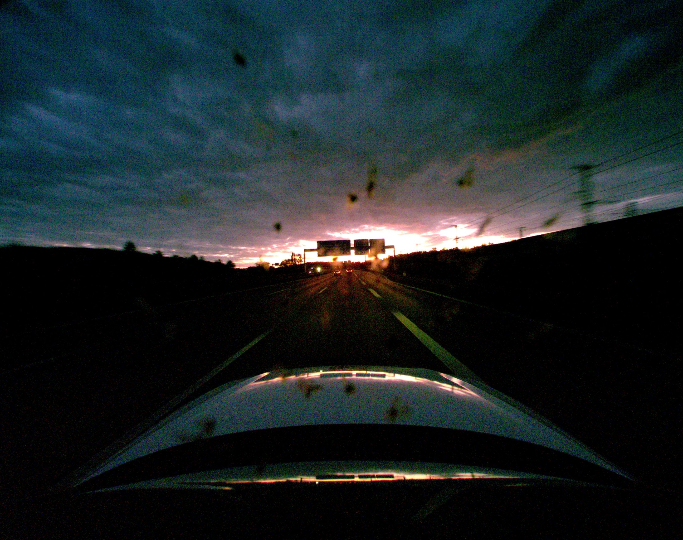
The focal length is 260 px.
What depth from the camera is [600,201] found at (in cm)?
3166

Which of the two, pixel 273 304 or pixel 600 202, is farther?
pixel 600 202

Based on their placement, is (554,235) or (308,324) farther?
(554,235)

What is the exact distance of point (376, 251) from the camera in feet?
225

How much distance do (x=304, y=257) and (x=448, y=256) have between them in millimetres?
36529

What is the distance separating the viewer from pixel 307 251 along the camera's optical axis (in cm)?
6923

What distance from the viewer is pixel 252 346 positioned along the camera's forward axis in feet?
17.6

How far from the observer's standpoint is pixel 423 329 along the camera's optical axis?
6.44 metres

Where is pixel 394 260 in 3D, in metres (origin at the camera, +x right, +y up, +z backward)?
(13.08, 2.18, -68.92)

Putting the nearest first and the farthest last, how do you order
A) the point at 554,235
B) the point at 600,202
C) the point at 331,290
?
the point at 331,290
the point at 554,235
the point at 600,202

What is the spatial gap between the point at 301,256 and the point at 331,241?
9.20 metres

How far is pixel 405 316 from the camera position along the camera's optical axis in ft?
27.4

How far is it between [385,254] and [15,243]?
6650cm

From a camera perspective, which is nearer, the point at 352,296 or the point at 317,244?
the point at 352,296

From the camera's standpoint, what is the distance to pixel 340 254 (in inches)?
2703

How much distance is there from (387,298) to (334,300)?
2.78m

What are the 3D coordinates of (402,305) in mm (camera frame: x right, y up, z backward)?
(2356, -1553, -10737)

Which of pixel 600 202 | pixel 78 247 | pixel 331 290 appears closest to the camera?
pixel 331 290

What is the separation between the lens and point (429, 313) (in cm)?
872

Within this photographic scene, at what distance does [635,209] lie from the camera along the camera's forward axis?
36160mm

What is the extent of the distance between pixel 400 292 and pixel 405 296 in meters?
2.88

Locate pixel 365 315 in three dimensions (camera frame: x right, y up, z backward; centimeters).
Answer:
(64, -158, -877)

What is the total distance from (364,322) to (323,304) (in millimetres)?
4494
